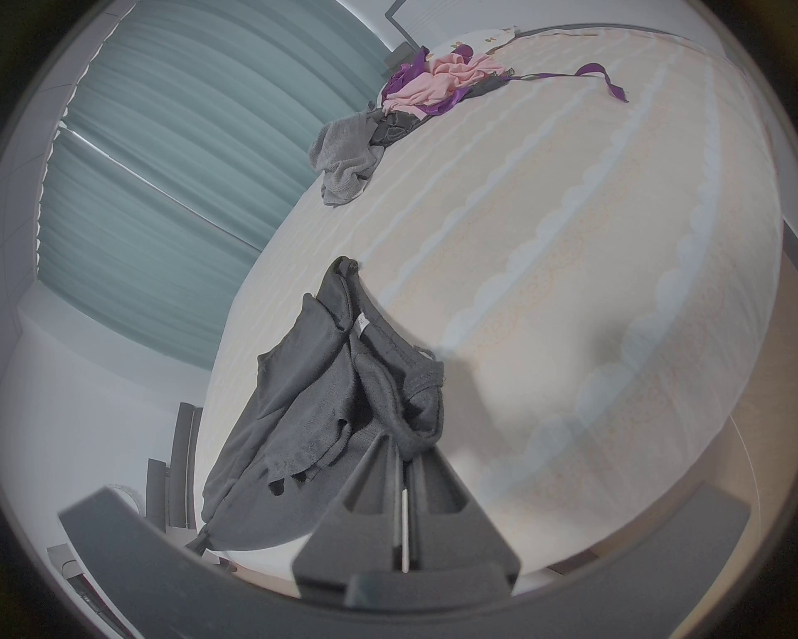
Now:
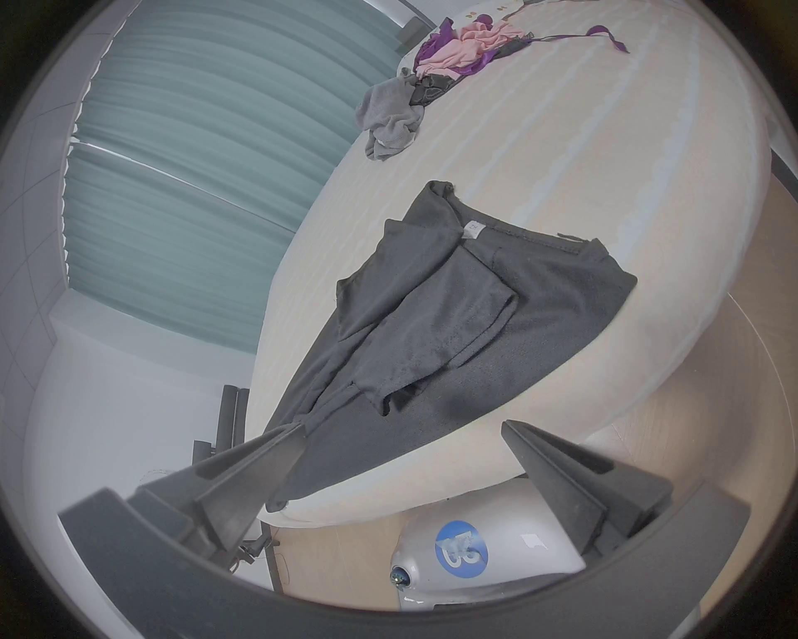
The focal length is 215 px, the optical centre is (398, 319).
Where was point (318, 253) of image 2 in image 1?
[266, 297]
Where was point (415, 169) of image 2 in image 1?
[352, 234]
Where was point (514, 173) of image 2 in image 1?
[433, 283]
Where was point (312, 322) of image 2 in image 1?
[248, 380]
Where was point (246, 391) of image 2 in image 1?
[200, 413]
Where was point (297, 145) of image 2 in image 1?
[272, 164]
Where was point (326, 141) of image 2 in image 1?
[302, 163]
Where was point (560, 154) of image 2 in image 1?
[493, 267]
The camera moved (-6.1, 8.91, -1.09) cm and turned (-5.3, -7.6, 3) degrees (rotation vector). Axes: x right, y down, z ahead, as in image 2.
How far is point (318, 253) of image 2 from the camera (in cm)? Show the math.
Match in image 1: (266, 297)
Lens distortion: too large to triangulate
Depth ≈ 55.6 cm
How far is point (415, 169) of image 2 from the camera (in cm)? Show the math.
Match in image 1: (352, 234)
Lens distortion: too large to triangulate
Depth ≈ 29.4 cm
